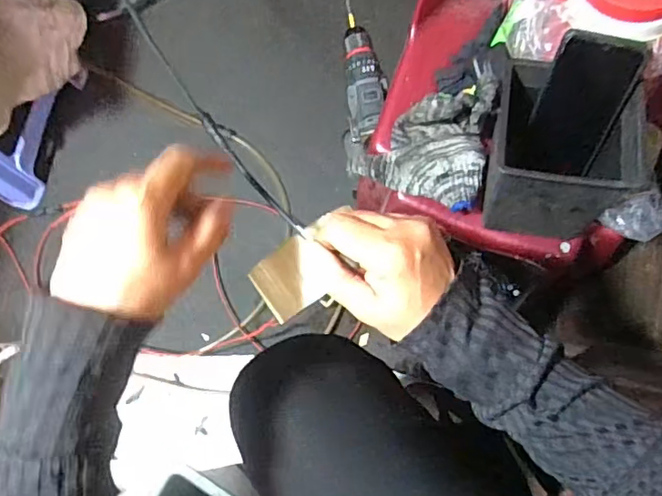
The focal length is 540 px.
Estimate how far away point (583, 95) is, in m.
0.527
